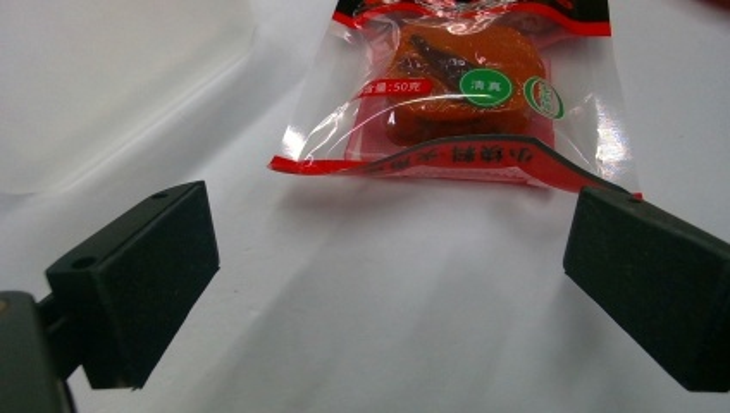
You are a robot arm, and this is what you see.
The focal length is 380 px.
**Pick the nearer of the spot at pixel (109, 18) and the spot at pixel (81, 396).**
The spot at pixel (81, 396)

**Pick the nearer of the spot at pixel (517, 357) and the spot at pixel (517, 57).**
The spot at pixel (517, 357)

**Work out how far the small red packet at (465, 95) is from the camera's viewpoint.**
Around 12.3cm

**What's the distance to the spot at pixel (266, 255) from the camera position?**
Around 13.2cm

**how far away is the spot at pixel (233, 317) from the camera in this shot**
Around 12.2cm

